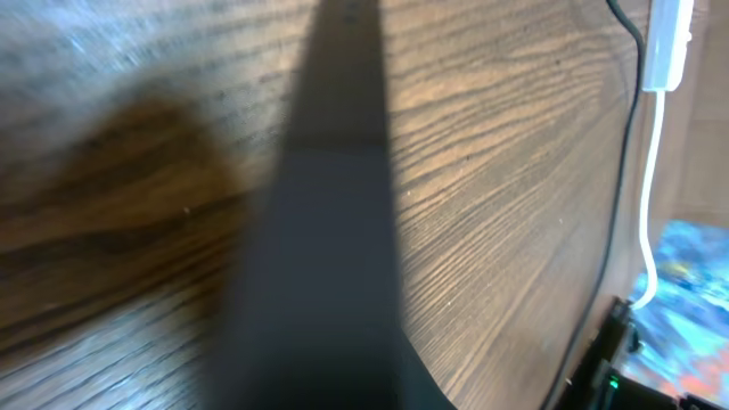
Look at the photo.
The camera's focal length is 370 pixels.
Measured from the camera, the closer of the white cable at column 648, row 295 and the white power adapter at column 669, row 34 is the white power adapter.
